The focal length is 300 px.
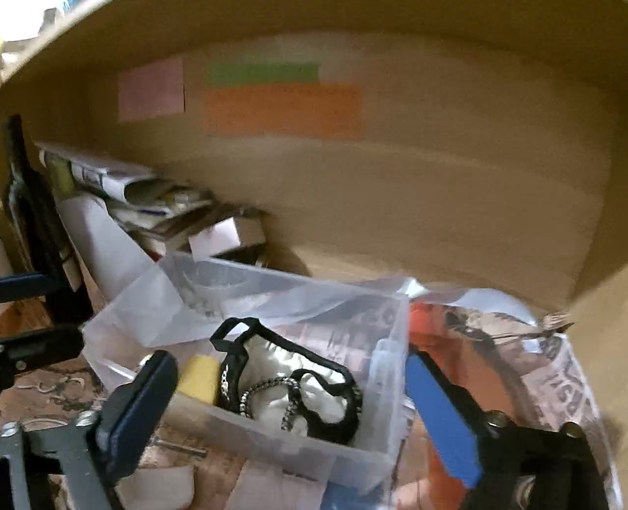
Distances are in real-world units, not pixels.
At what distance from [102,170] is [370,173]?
1.024 feet

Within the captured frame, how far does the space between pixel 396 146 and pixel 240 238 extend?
204mm

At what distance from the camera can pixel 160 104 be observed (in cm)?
36.5

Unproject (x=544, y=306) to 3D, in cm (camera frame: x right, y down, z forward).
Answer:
(31.3, 6.2, 31.8)

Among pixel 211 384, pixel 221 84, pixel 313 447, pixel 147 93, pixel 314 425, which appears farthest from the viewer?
pixel 147 93

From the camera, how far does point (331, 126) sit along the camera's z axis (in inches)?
12.65

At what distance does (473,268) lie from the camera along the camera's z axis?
339mm

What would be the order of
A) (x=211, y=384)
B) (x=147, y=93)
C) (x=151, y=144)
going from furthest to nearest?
(x=151, y=144) > (x=147, y=93) > (x=211, y=384)

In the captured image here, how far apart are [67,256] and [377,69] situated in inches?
16.73

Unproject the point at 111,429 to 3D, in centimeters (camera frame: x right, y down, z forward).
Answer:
(-5.1, 4.4, 5.5)

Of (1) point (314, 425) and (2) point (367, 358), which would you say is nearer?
(1) point (314, 425)

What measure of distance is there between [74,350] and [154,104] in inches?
15.51

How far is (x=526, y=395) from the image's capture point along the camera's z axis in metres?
0.244

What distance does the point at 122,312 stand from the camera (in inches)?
9.52

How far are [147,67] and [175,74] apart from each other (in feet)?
0.199

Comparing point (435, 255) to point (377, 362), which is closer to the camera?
point (377, 362)

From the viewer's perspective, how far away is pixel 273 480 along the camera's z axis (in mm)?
177

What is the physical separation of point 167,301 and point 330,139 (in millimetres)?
262

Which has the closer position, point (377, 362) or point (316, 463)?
point (316, 463)

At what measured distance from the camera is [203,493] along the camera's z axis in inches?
6.23

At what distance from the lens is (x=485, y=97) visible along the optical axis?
25.0 centimetres

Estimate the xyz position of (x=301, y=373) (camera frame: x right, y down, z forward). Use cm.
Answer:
(-0.9, 10.0, 24.4)

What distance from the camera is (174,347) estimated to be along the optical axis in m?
0.287
